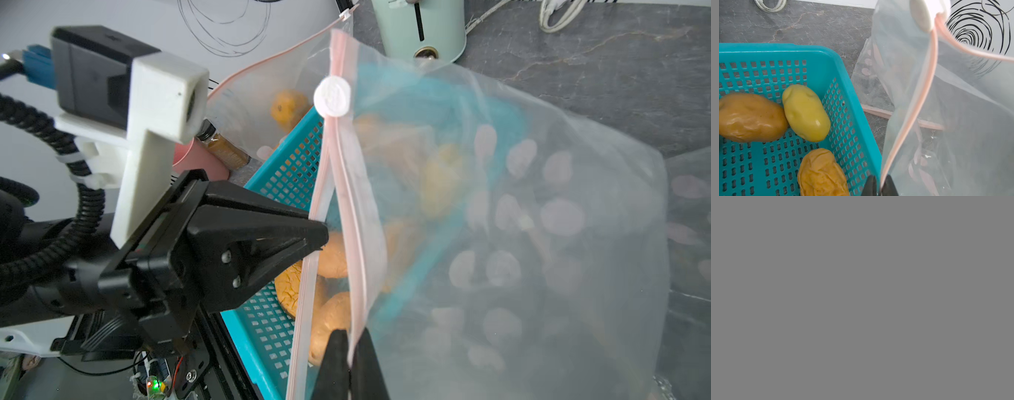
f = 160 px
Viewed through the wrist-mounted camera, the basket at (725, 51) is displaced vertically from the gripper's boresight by 0.04 meters up.
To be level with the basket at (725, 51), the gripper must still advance 0.13 meters.
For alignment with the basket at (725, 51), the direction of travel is left.
